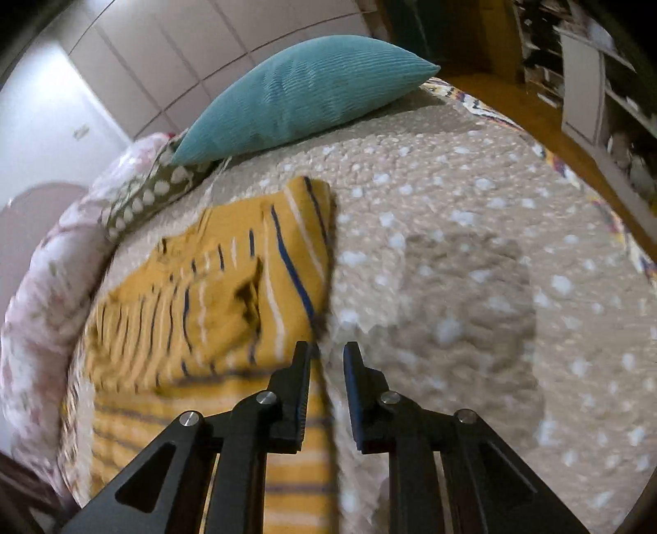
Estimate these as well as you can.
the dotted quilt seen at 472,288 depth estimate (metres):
0.148
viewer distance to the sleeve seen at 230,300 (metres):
0.186
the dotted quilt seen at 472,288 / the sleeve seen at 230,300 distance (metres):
0.178
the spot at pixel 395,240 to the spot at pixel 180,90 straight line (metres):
2.183
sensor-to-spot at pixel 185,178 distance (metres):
0.405
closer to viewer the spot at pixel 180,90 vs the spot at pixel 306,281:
spot at pixel 306,281
